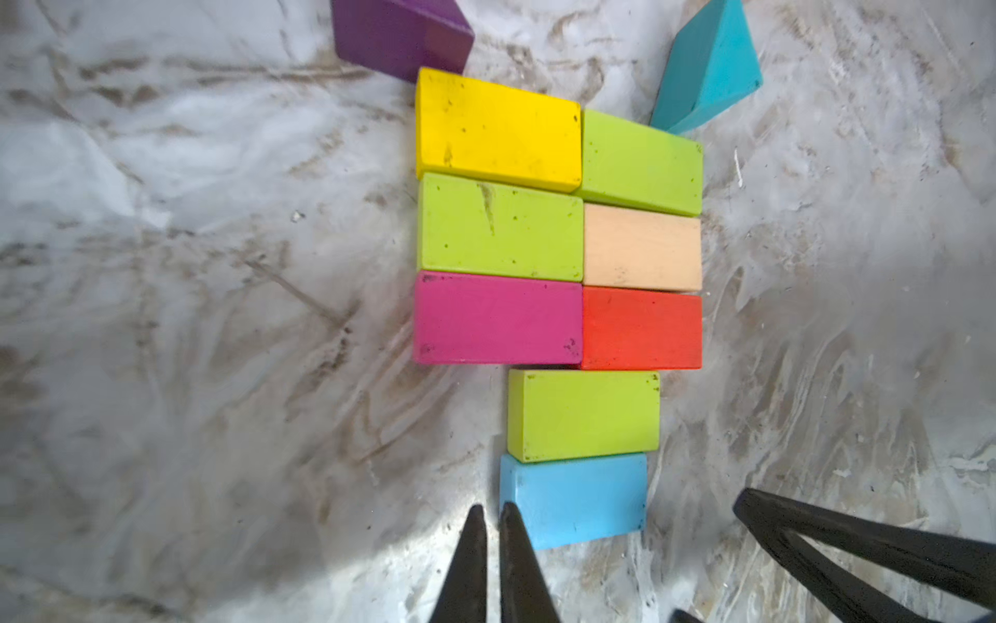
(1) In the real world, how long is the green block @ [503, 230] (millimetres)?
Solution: about 60 millimetres
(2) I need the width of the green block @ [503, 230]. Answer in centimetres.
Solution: about 2.9 centimetres
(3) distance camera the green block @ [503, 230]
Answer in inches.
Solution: about 4.7 inches
